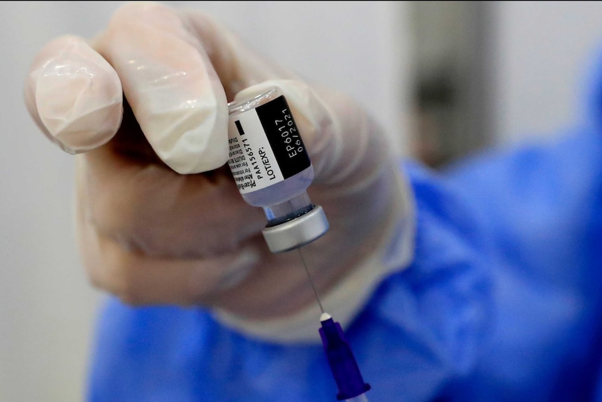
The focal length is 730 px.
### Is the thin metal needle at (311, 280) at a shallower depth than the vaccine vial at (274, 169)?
No.

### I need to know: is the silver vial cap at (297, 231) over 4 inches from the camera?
Yes.

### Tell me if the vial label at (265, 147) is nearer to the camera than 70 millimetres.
No.

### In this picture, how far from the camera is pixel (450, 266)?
23.2 centimetres.

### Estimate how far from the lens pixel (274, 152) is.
14.6 centimetres.

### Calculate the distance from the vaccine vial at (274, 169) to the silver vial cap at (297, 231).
1.5 centimetres.

